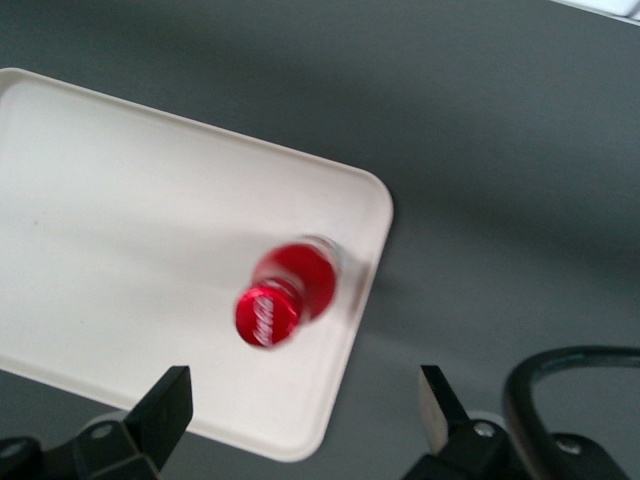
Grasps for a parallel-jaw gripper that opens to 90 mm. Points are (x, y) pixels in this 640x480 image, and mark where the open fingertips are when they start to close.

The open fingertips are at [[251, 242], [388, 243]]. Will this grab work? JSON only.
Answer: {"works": false, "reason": "misses"}

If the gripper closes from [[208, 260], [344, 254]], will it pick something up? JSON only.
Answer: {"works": false, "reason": "slips"}

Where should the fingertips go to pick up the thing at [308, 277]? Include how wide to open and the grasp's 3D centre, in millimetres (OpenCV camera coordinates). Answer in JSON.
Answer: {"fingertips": [[267, 239], [310, 353]], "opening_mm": 74, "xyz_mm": [-21, 34, 232]}

